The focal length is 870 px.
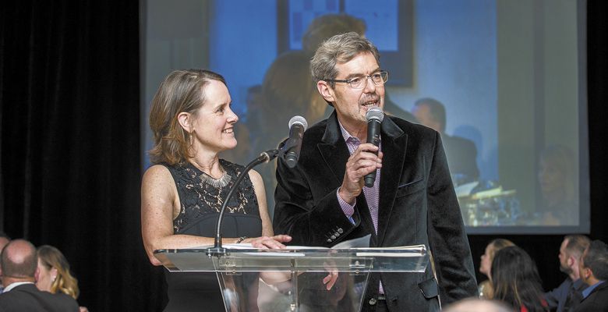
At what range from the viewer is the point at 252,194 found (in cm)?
314

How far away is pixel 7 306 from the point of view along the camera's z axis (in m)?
4.40

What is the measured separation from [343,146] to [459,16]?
5.10m

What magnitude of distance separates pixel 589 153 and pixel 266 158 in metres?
6.01

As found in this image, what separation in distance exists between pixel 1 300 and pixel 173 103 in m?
1.94

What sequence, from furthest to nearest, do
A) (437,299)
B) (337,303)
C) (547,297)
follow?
(547,297) → (437,299) → (337,303)

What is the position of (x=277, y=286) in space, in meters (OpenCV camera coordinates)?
(-0.07, 0.33, 2.21)

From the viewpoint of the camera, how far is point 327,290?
2.20 metres

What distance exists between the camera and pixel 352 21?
7.56m

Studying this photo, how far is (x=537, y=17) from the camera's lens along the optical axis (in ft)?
25.1

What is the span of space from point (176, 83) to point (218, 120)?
204 millimetres

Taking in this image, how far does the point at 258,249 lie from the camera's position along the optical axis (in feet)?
7.01

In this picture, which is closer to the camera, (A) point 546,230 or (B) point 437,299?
(B) point 437,299

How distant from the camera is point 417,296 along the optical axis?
2713 millimetres

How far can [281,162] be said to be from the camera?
9.25 feet

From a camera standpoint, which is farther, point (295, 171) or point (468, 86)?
point (468, 86)

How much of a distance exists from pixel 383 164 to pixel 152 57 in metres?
5.24

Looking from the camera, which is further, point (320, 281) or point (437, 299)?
point (437, 299)

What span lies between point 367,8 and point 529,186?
2089 millimetres

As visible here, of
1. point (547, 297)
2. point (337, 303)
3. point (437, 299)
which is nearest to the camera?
point (337, 303)

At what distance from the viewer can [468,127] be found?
7656mm

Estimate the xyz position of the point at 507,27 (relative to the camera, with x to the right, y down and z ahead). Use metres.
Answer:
(1.78, -1.13, 7.66)

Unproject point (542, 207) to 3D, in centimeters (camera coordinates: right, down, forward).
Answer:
(207, 45, 756)
